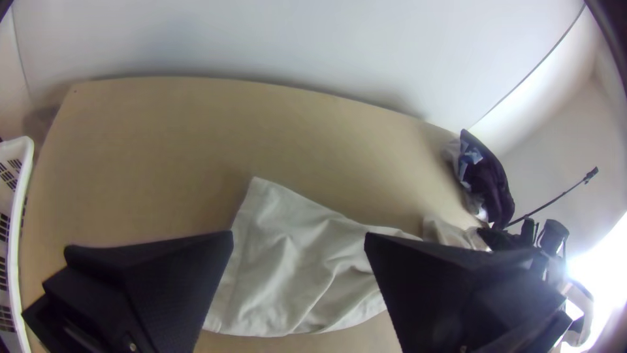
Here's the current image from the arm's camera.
From the surface at <284, 89> to the t-shirt near <287, 261> it is 34.4 cm.
From where the picture was taken, the t-shirt near <287, 261> is about 26.9 cm away.
The surface at <241, 75> sits 53.0 cm from the camera.
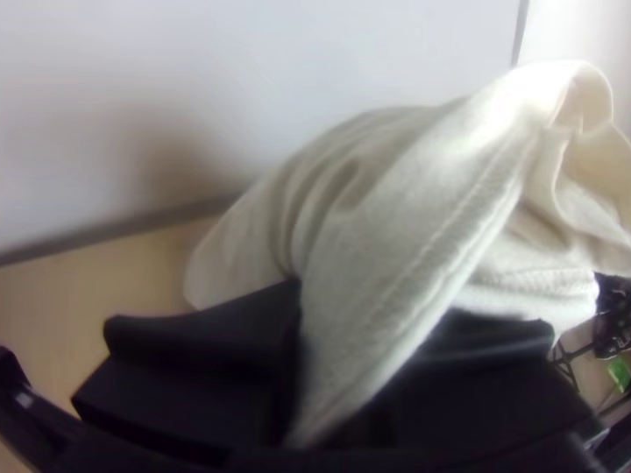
From the surface at <325, 90> to the wall near <217, 78> it is 16.6 cm.
From where the picture was taken, the surface at <184, 262> is about 39.2 cm away.
The wall near <217, 78> sits 37.3 cm from the camera.
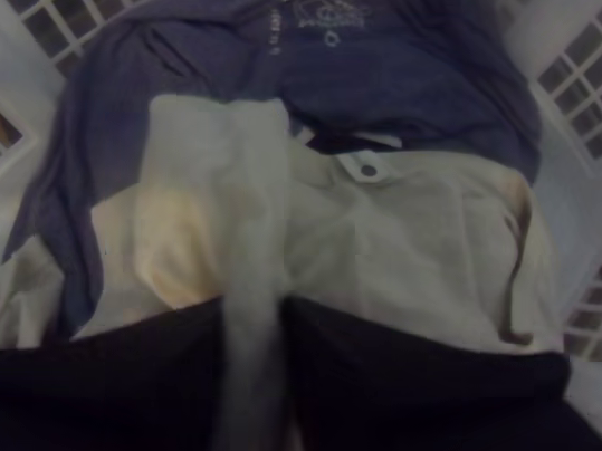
From the surface at <556, 181> to the surface at <308, 70> it is 20.9 cm.
From where the picture was taken, the surface at <573, 92> is about 21.8 cm away.
The surface at <475, 19> sits 23.3 cm from the camera.
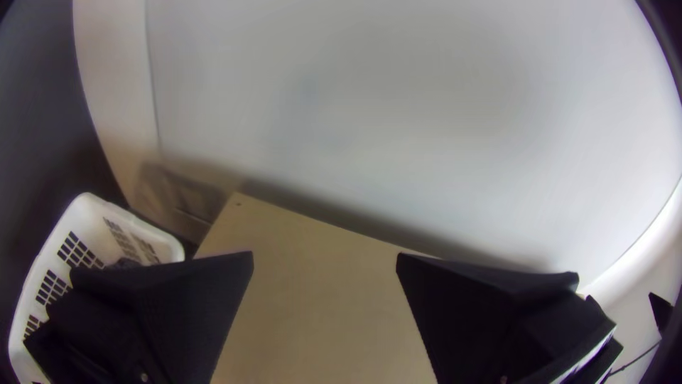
From the surface at <219, 220> to the desk near <327, 299> it is 24.6 cm.
From where the picture was taken, the desk near <327, 299> is about 37.6 cm away.
The surface at <396, 361> sits 31.7 cm from the camera.
